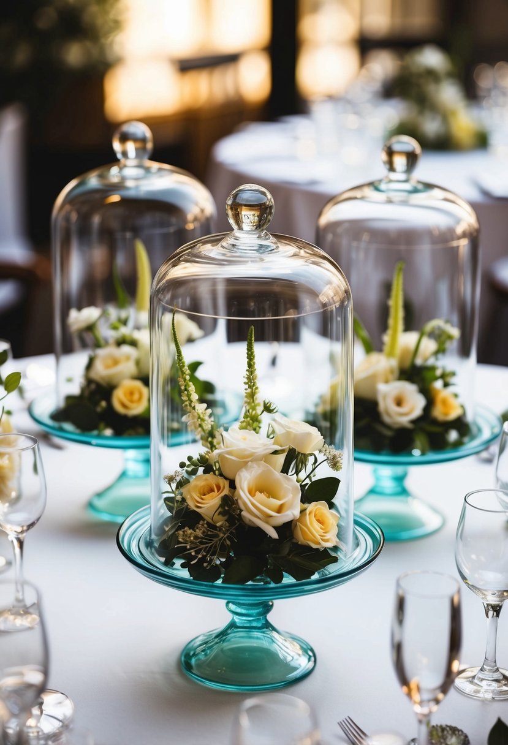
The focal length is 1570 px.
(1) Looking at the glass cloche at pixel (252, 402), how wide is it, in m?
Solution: about 0.18 m
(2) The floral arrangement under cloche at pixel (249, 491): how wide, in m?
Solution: about 0.15 m
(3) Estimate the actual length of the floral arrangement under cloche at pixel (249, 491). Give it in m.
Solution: about 0.24 m
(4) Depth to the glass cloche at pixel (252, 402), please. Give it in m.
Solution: about 1.38 m
